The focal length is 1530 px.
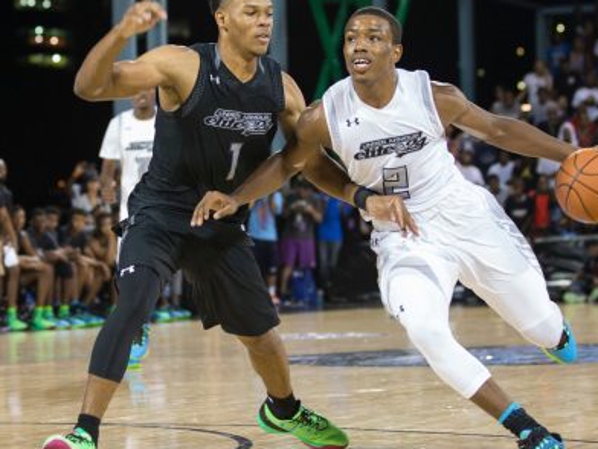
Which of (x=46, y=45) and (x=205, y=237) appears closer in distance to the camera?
(x=205, y=237)

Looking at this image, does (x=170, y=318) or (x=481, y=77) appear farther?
(x=481, y=77)

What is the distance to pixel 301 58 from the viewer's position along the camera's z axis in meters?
27.8

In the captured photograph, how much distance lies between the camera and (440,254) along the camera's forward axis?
6.33 m

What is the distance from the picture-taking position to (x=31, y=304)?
1907 cm

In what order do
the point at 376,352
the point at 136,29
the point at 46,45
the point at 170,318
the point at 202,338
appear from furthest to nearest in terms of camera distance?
the point at 46,45, the point at 170,318, the point at 202,338, the point at 376,352, the point at 136,29

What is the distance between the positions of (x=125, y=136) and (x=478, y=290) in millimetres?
5424

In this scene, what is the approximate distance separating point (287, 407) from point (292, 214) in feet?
50.1

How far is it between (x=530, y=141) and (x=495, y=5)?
79.1 ft

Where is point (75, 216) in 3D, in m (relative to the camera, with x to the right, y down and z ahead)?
(-2.74, -0.10, 18.94)

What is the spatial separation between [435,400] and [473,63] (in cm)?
2144

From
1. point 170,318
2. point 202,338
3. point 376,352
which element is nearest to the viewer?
point 376,352

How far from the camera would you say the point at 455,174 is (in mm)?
6628

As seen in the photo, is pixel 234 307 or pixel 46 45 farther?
pixel 46 45

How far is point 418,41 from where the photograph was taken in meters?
28.7

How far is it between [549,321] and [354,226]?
16.8 metres

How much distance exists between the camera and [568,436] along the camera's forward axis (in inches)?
267

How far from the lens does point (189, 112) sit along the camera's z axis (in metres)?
6.35

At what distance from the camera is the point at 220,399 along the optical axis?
29.3ft

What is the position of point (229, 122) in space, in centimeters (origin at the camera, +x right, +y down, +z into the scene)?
(-29, -42, 641)

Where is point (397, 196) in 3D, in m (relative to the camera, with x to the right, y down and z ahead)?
(0.41, -0.12, 6.34)

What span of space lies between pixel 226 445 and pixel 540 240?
15019 millimetres

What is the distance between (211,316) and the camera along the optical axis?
260 inches
